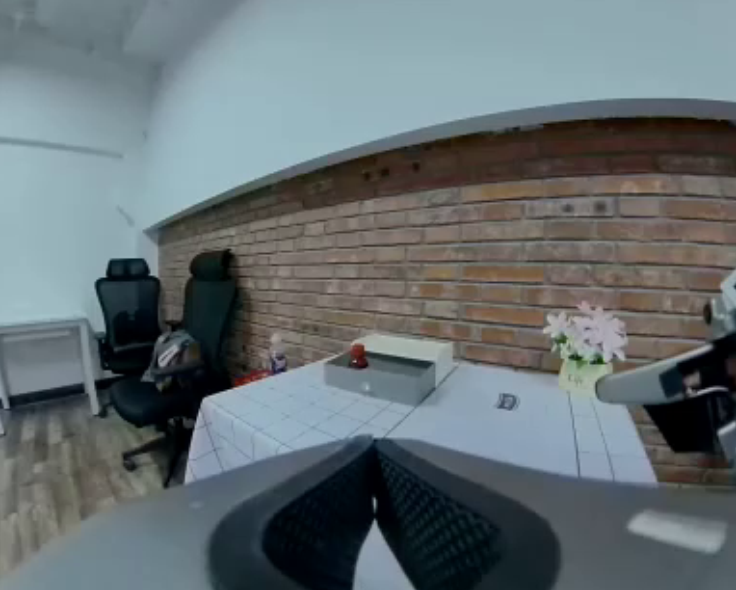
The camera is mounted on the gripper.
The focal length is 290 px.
Looking at the spot at x=555, y=122 and the spot at x=268, y=220, the one further back is the spot at x=268, y=220.
Depth-wise, the spot at x=355, y=311 exceeds the spot at x=494, y=284 by 0.279 m.
Seen from the camera, the spot at x=126, y=255 lies at a depth of 2.142 m.
